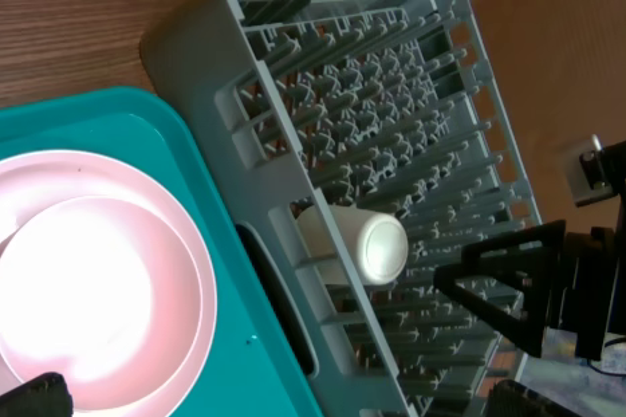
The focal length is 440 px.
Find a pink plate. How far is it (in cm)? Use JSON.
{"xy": [95, 292], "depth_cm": 28.4}
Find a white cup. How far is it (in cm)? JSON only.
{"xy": [373, 229], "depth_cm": 33.8}
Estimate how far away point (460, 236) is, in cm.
59.8
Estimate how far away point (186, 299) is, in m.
0.29
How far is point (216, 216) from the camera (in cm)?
35.5
